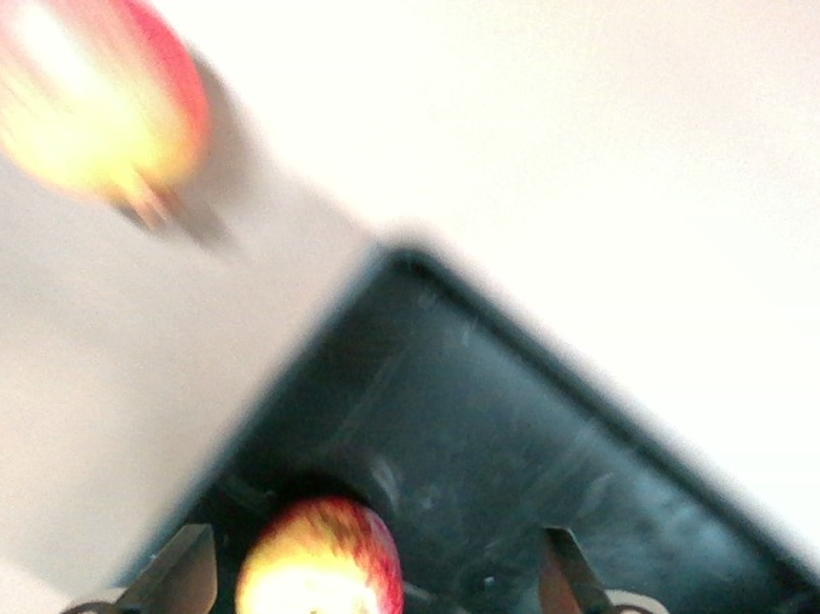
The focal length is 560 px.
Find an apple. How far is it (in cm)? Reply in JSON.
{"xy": [319, 590], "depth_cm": 22.4}
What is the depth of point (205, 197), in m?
0.250
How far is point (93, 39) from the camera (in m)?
0.174
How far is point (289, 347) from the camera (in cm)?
26.6
